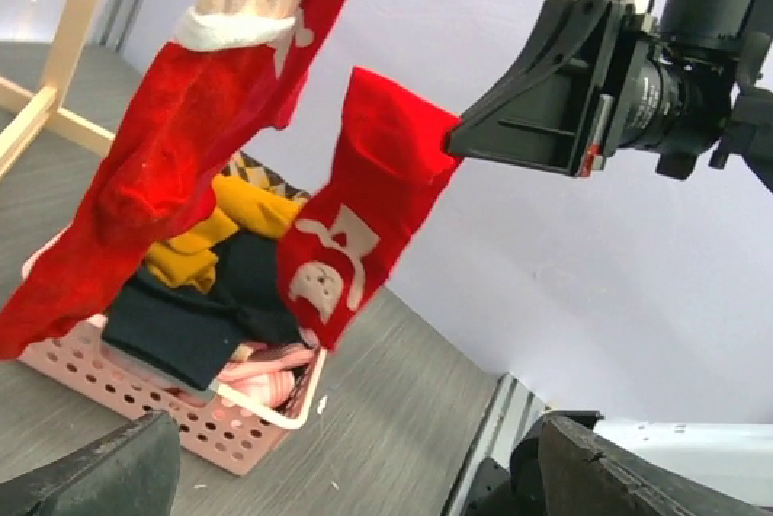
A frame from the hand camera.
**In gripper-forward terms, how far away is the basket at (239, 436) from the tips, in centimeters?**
roughly 15.9 centimeters

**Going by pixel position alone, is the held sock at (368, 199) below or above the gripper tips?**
above

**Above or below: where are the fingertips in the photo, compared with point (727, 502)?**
above

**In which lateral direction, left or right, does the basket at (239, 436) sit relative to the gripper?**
left

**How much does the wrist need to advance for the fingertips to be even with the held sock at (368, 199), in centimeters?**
roughly 23.9 centimeters

